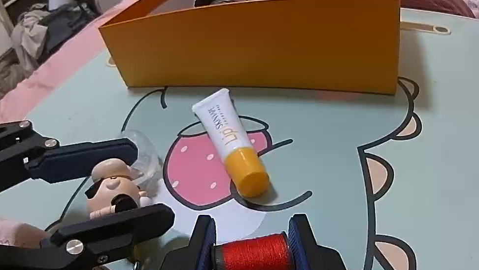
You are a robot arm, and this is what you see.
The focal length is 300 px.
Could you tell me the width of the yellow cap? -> 0.6 inches
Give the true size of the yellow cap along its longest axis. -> 1.0 inches
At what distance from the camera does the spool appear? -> 3.9 inches
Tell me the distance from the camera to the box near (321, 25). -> 6.5 inches
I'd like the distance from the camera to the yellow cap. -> 5.6 inches
